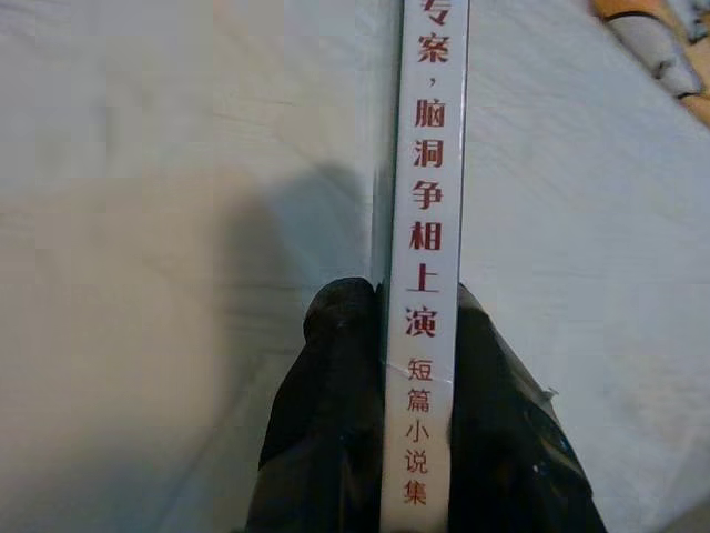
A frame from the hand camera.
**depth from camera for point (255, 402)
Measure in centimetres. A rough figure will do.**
around 18 cm

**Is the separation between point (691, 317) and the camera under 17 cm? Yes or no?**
no

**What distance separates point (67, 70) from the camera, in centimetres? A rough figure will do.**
around 22 cm

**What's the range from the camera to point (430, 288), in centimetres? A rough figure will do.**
around 6 cm

